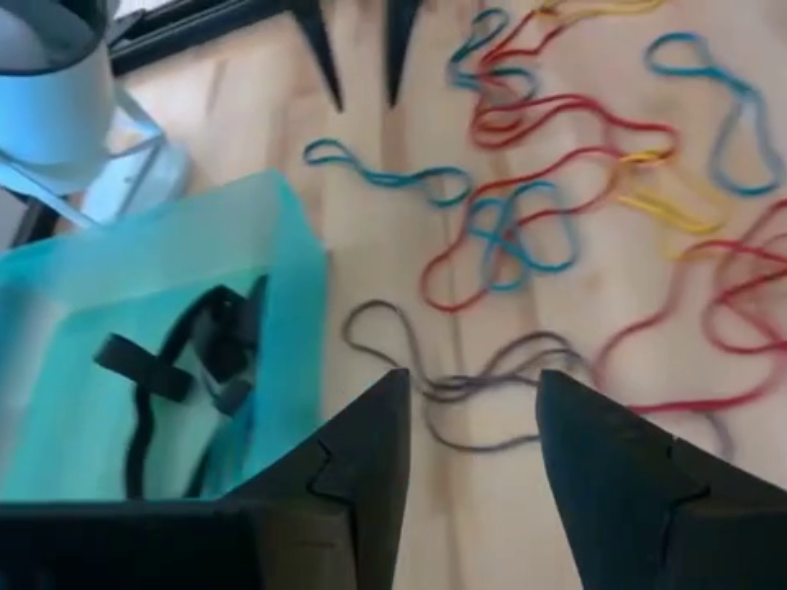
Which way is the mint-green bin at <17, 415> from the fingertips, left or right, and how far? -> 301 millimeters left.
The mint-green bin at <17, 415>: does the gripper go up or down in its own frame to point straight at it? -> Down.
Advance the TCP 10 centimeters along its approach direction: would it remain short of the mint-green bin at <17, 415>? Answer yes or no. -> Yes.
